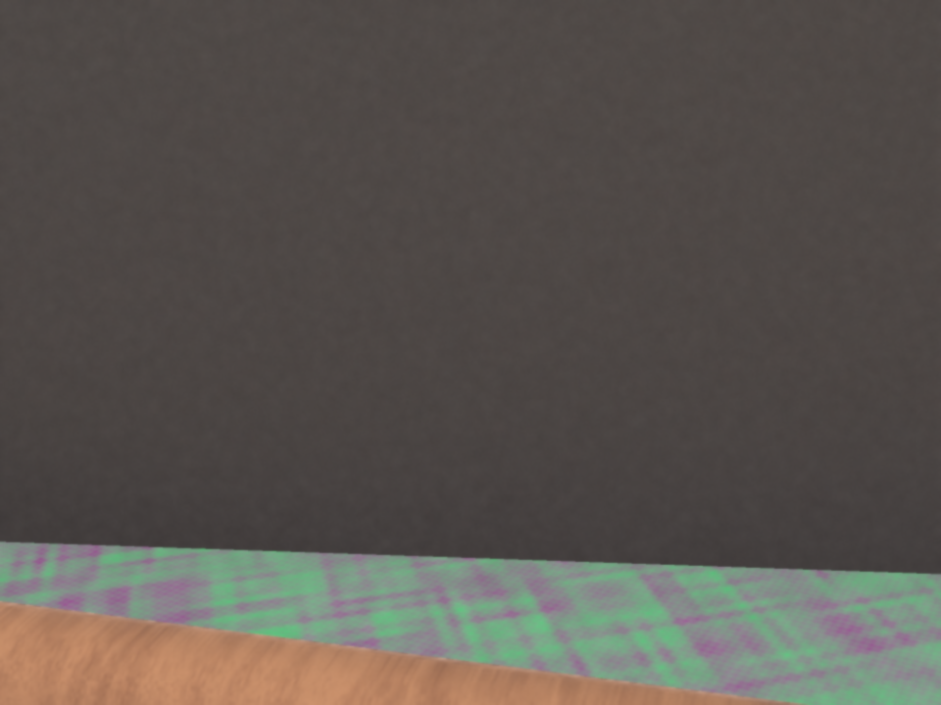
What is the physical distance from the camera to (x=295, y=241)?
25.6 cm

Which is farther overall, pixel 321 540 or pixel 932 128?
pixel 321 540

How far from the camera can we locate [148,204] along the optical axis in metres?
0.258

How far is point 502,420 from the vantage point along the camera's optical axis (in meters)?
0.262

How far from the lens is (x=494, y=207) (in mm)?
248

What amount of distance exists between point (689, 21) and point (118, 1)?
11.4cm

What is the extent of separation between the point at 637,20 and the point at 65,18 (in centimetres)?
11.5

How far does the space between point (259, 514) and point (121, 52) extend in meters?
0.105

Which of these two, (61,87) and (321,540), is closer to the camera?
(61,87)

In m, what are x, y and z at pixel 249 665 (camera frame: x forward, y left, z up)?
(0.188, 0.034, -0.048)

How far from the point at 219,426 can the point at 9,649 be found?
3.28 inches

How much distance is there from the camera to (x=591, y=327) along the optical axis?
253 mm

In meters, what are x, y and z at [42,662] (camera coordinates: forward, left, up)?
(0.194, 0.068, -0.049)

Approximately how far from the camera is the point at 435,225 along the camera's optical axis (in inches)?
9.88

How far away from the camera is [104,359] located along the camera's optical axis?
27.0cm

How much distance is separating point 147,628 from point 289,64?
0.374 ft

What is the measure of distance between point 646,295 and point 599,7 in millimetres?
58

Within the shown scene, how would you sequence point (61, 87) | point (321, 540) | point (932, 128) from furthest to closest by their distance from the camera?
point (321, 540) → point (61, 87) → point (932, 128)

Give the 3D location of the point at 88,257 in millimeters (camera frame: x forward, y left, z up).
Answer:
(263, 82, 21)

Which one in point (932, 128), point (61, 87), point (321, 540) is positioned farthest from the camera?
point (321, 540)

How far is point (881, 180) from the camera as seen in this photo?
236 mm

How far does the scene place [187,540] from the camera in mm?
282
